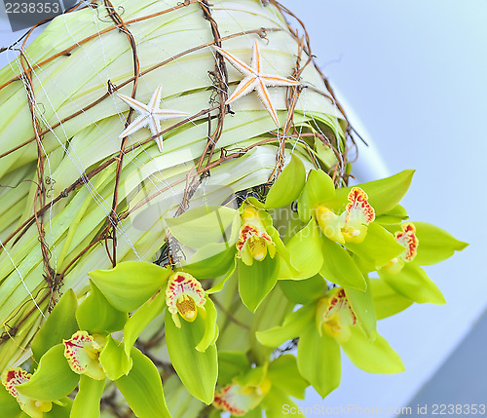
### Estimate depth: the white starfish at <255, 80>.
355 millimetres

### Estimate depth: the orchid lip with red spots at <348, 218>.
357 millimetres

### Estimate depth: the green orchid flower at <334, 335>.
400 millimetres

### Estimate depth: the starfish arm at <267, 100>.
359 millimetres

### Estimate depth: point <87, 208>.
341 millimetres

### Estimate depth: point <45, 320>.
343 millimetres

